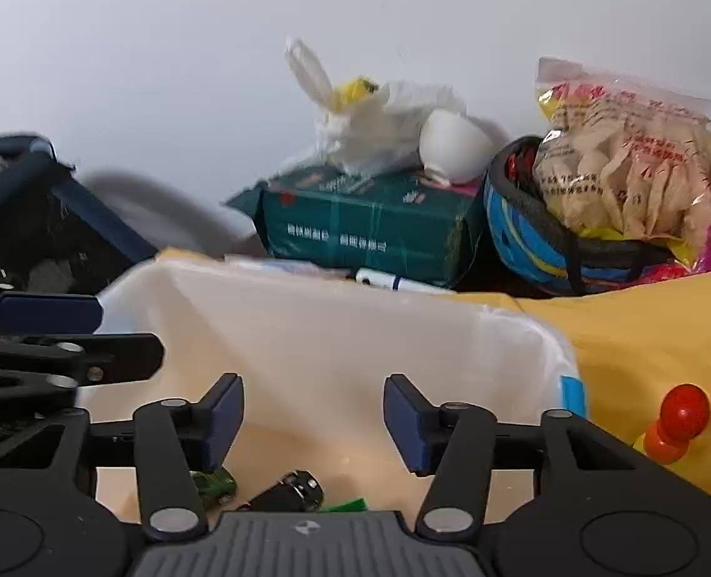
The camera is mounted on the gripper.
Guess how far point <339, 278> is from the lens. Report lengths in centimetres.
53.2cm.
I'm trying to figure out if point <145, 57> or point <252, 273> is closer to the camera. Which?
Point <252, 273>.
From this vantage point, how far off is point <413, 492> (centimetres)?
29.1cm.
